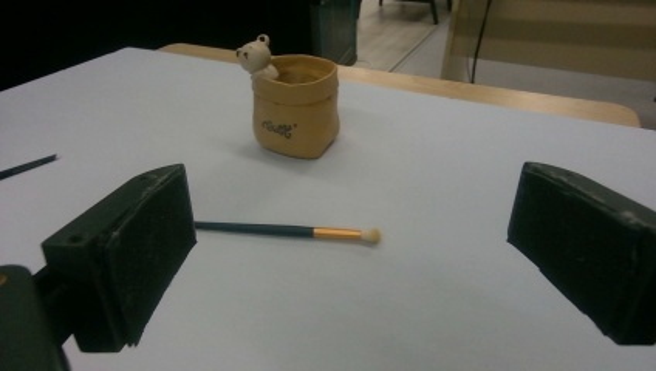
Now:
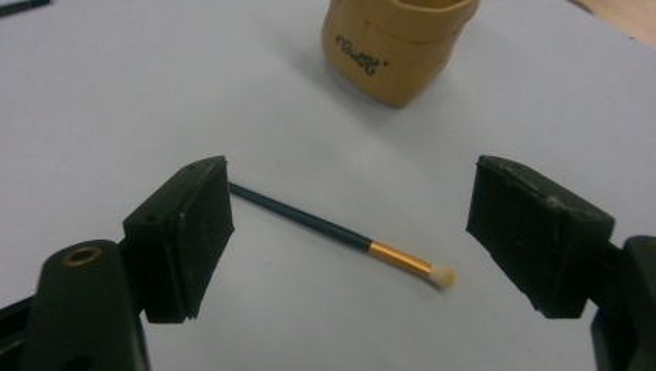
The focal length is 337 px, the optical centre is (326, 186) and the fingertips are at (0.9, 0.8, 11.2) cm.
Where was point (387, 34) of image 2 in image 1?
[289, 106]
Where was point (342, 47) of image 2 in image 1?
[267, 127]
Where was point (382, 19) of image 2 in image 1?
[283, 97]
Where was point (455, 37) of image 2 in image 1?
[333, 103]
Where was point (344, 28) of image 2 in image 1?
[265, 115]
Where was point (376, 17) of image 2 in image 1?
[280, 98]
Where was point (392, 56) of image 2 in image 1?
[297, 119]
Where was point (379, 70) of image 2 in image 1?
[293, 132]
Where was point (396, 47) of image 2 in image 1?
[297, 111]
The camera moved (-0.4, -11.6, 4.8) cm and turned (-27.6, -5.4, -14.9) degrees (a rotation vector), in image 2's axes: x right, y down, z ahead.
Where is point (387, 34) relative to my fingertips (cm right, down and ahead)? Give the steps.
In image 1: (289, 106)
Lens distortion: small
Corrected for the turn = (289, 106) rotated by (27.6, 5.4, 14.9) degrees = (369, -109)
Parallax in y = -109 − 34 = -143 px
Pixels from centre = -109 − 186 = -295 px
Depth = (focal length × move down − pixels from centre × move ahead) ÷ parallax = (337 × (-11.6) − (-295) × 4.8) ÷ (-143) = (-3909.2 − (-1416)) ÷ (-143) = -2493.2 ÷ (-143) = 17.4 cm
Right of the camera = (x − centre x) × depth ÷ focal length = (387 − 326) × 17.4 ÷ 337 = 3.1 cm
Down from the camera = (y − centre y) × depth ÷ focal length = (34 − 186) × 17.4 ÷ 337 = -7.8 cm
Offset = (right, down, depth) − fingertips = (3.1, -7.8, 17.4) − (0.9, 0.8, 11.2) = (2.2, -8.6, 6.2) cm
Would the fingertips close on that exact spot? no
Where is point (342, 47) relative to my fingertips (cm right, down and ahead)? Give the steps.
In image 1: (267, 127)
Lens distortion: small
Corrected for the turn = (267, 127) rotated by (27.6, 5.4, 14.9) degrees = (335, -83)
Parallax in y = -83 − 47 = -130 px
Pixels from centre = -83 − 186 = -269 px
Depth = (focal length × move down − pixels from centre × move ahead) ÷ parallax = (337 × (-11.6) − (-269) × 4.8) ÷ (-130) = (-3909.2 − (-1291.2)) ÷ (-130) = -2618 ÷ (-130) = 20.1 cm
Right of the camera = (x − centre x) × depth ÷ focal length = (342 − 326) × 20.1 ÷ 337 = 1.0 cm
Down from the camera = (y − centre y) × depth ÷ focal length = (47 − 186) × 20.1 ÷ 337 = -8.3 cm
Offset = (right, down, depth) − fingertips = (1.0, -8.3, 20.1) − (0.9, 0.8, 11.2) = (0.1, -9.1, 8.9) cm
Would the fingertips close on that exact spot? no
